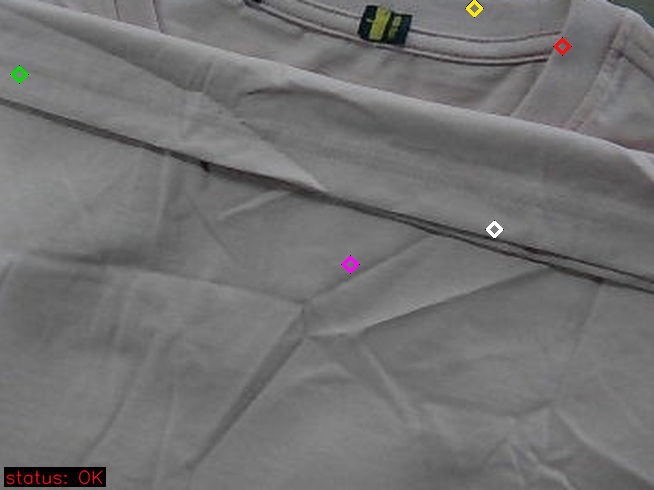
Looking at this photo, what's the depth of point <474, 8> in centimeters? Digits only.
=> 29.4
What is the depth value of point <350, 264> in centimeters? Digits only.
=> 30.2
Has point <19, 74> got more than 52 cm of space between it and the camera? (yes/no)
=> No
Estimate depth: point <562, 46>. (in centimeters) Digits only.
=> 28.7
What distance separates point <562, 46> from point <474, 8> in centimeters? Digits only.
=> 3.3
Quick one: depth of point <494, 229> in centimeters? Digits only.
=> 29.1
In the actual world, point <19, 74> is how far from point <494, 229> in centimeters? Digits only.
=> 19.1
